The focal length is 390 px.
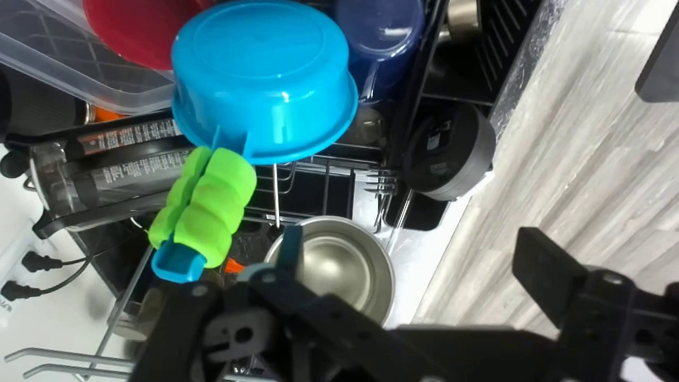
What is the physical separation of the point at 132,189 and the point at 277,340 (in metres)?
0.291

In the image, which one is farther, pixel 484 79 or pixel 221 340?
pixel 484 79

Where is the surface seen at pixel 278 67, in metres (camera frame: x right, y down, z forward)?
(-0.032, -0.066, 0.206)

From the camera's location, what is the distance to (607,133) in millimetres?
1563

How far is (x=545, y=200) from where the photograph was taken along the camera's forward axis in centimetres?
188.3

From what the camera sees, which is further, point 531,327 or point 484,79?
point 531,327

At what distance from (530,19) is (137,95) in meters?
0.371

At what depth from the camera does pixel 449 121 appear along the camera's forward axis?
0.311 m

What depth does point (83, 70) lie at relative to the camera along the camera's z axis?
368 mm

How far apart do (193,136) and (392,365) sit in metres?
0.196

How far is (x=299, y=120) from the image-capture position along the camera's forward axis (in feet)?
0.713

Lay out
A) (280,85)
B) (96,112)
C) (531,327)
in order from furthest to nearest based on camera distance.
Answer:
(531,327) → (96,112) → (280,85)

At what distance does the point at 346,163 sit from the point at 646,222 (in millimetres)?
2107

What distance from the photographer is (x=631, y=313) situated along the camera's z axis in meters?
0.093

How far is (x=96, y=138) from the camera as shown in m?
0.348

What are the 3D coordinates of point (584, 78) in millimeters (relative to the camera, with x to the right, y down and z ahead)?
(872, -405, 1388)

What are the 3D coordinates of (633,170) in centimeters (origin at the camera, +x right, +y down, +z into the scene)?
(127.9, -9.9, 169.9)

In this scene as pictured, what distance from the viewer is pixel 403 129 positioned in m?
0.344

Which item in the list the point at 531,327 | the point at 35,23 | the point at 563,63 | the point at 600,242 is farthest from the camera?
the point at 531,327

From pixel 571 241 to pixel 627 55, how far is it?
1.104 meters

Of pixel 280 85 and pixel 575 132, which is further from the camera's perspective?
pixel 575 132

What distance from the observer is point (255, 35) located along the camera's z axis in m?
0.214

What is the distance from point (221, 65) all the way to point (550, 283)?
18.1 cm
